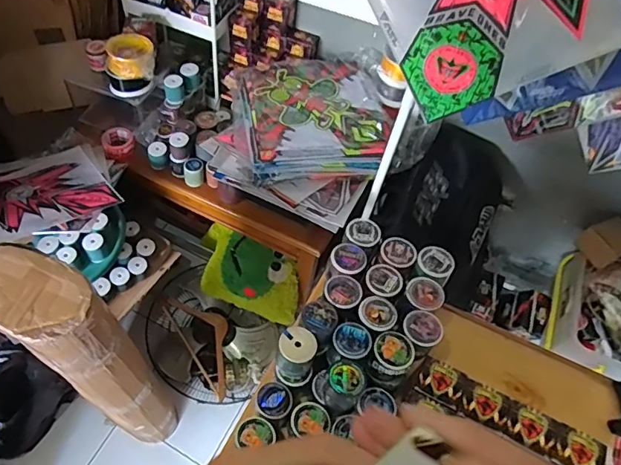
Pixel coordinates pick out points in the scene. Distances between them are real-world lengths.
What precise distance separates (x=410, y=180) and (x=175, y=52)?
1.010 metres

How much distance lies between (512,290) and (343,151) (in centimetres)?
82.1

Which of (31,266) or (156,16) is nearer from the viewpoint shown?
(31,266)

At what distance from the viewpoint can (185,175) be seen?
141.8 centimetres

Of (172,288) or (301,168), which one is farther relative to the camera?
(172,288)

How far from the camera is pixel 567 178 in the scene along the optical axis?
1691 mm

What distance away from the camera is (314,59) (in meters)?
1.511

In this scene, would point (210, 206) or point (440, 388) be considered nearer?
point (440, 388)

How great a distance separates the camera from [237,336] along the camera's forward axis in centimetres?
163.2

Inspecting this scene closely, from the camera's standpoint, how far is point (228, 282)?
1491 millimetres

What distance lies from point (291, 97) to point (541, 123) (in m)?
0.615

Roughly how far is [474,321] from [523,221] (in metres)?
1.000

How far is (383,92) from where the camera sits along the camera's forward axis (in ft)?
4.710

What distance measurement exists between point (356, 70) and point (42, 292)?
1.067 meters

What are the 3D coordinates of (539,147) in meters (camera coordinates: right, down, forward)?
(0.687, -0.260, 1.653)

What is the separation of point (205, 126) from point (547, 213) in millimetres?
1146

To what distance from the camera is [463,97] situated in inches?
40.15

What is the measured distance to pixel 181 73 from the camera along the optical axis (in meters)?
1.433

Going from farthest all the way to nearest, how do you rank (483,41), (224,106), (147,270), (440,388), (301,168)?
1. (224,106)
2. (147,270)
3. (301,168)
4. (483,41)
5. (440,388)

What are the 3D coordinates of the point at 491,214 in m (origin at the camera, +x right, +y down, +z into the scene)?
(0.495, -0.050, 1.488)

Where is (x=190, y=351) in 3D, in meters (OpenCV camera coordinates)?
(-0.386, 0.383, 1.531)

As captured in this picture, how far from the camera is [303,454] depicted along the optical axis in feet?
0.761

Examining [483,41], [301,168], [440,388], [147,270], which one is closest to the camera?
[440,388]
